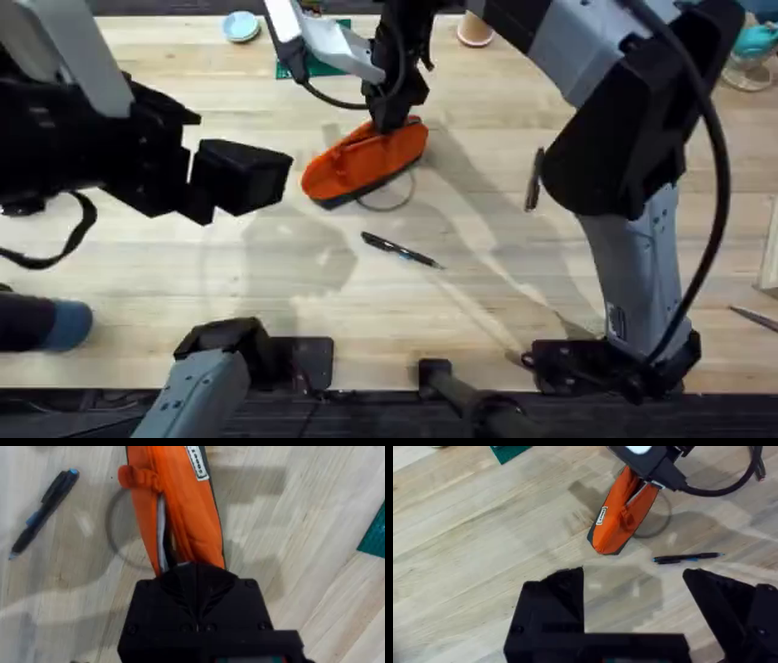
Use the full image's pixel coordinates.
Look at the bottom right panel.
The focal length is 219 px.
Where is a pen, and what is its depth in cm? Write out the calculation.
Location: (688, 557)
Endpoints: (653, 561), (721, 555)
Span in the image = sqrt((721 - 653)**2 + (561 - 555)**2) = 68 px
True span ~ 14.1 cm
Distance from the camera = focal length * true span / span in the image = 219 * 14.1 / 68 = 45.4 cm
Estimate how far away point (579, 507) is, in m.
0.47
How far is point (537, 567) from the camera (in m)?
0.46
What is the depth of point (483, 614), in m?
0.46
